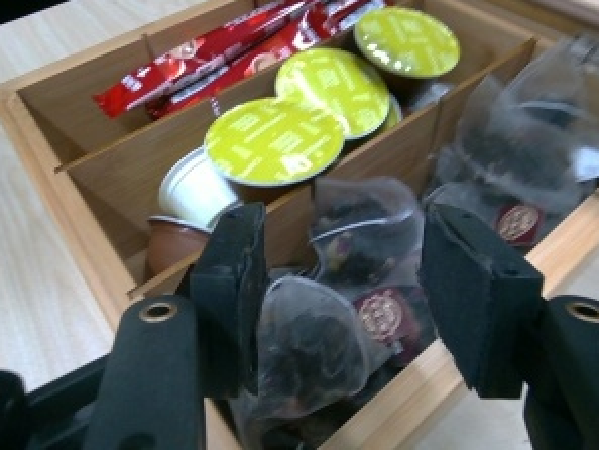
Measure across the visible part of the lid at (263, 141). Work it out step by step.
Actual span ≈ 5.2 cm
Endpoints: (206, 141), (343, 141)
Span in pixels = 343 - 206 = 137 px
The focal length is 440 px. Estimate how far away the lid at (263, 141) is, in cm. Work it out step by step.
Depth = focal length · actual span / span in pixels = 440 · 5.2 / 137 = 16.7 cm
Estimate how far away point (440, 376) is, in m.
0.114
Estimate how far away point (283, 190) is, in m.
0.155
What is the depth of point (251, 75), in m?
0.201
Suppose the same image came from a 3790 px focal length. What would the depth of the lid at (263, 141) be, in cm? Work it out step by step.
Depth = focal length · actual span / span in pixels = 3790 · 5.2 / 137 = 143.9 cm
